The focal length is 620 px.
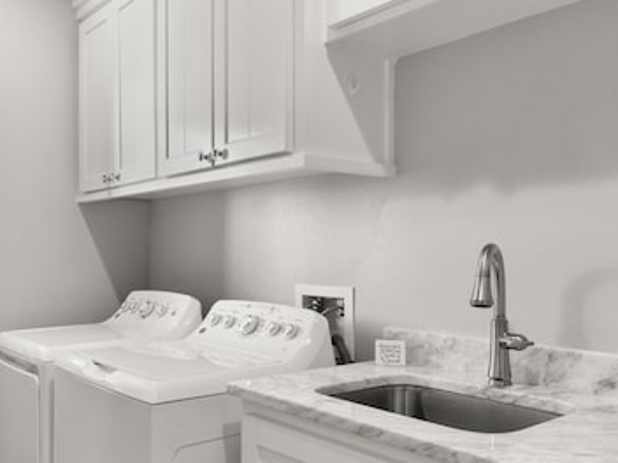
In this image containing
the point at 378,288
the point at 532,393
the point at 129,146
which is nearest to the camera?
the point at 532,393

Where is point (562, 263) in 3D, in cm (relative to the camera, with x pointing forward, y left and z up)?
(159, -63, -8)

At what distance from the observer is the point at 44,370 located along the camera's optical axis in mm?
1997

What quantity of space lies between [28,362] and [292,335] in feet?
3.14

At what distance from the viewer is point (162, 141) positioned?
2327mm

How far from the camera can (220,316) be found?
2244 mm

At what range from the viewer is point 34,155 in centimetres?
281

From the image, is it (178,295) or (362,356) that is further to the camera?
(178,295)

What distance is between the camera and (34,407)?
2042mm

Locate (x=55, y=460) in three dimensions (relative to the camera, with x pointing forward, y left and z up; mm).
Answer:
(1925, 819, -739)

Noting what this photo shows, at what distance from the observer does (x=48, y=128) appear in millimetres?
2859

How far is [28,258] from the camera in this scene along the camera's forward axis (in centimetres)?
277

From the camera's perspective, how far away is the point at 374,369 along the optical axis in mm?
1781

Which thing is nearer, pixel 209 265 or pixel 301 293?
pixel 301 293

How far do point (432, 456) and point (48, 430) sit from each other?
141cm

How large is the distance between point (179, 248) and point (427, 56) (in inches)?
61.5

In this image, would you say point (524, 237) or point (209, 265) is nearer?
point (524, 237)

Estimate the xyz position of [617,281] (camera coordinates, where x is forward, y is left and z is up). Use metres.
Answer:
(1.49, -0.71, -0.12)

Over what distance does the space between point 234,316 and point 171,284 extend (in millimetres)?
926

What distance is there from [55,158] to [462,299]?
2.04 metres

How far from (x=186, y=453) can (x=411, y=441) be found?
707mm

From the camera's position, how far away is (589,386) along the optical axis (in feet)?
4.92

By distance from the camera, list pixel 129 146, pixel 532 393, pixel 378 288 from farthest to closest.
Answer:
1. pixel 129 146
2. pixel 378 288
3. pixel 532 393
